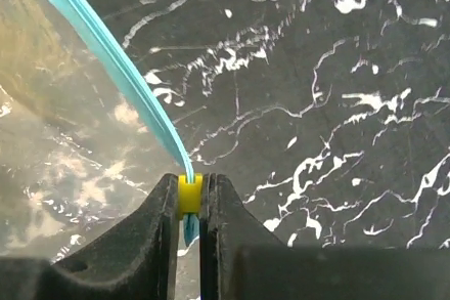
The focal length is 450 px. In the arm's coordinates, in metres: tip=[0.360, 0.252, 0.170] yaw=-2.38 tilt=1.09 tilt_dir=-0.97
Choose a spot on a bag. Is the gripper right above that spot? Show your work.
Bag: pixel (7, 91)
Going straight down, the gripper lands at: (192, 182)
Gap right in the picture ≈ -0.076 m
Gap up in the picture ≈ 0.060 m
Picture right, in the arm's axes = (cos(yaw), sin(yaw)) = (cos(-2.38), sin(-2.38)) = (-0.724, -0.690)
Picture up, in the arm's axes = (-sin(yaw), cos(yaw)) = (0.690, -0.724)
Move = gap right * picture right + gap up * picture up = -0.076 * (-0.724, -0.690) + 0.060 * (0.690, -0.724) = (0.096, 0.009) m
New position = tip + move = (0.360, 0.252) + (0.096, 0.009) = (0.456, 0.261) m
Length of the move = sqrt(0.096^2 + 0.009^2) = 0.096 m
Lined up (within 0.02 m)? 0.096 >= 0.02, so no
